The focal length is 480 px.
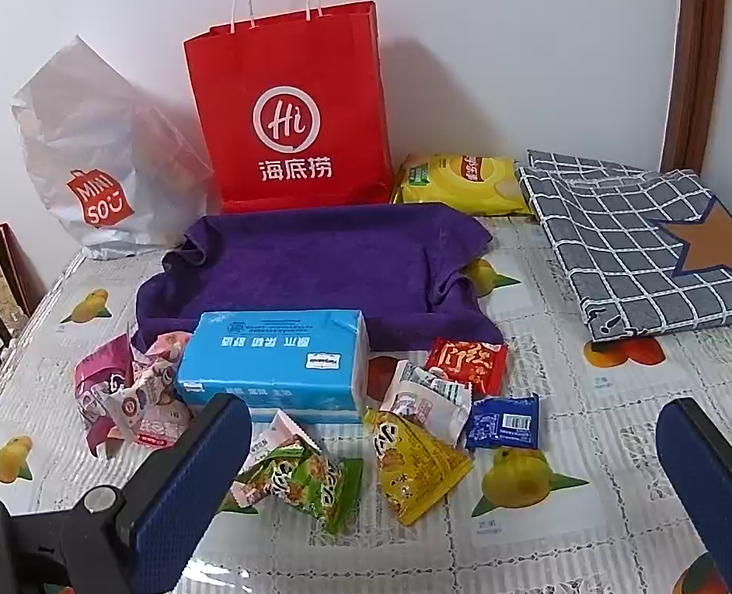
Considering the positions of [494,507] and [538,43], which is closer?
[494,507]

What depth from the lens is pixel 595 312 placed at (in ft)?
1.322

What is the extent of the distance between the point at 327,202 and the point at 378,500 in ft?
1.250

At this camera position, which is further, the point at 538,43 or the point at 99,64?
the point at 538,43

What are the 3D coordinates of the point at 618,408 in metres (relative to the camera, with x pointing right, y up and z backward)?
(0.205, -0.097, -0.349)

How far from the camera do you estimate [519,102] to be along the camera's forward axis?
62.0 cm

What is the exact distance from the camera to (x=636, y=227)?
512 mm

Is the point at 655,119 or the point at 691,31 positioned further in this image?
the point at 655,119

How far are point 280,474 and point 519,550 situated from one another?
168 mm

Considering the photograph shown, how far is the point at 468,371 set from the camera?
0.387m

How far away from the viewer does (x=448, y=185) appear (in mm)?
592

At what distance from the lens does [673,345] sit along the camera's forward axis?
38.5 cm

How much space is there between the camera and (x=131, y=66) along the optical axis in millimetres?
602

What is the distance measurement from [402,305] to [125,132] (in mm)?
401

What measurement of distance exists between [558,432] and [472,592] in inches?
5.81

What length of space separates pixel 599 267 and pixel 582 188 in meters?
0.186

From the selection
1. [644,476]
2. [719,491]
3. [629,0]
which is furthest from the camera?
[629,0]

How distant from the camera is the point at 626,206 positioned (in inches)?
21.65

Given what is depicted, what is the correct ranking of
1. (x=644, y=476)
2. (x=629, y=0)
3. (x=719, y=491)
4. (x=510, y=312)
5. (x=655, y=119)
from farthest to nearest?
(x=655, y=119)
(x=629, y=0)
(x=510, y=312)
(x=644, y=476)
(x=719, y=491)

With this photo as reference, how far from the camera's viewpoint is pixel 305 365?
0.366m

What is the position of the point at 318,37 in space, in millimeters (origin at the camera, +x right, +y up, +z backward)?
(-60, 275, -460)

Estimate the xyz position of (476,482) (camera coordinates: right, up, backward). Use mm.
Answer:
(77, -138, -328)

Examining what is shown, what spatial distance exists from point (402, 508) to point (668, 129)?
2.222 feet
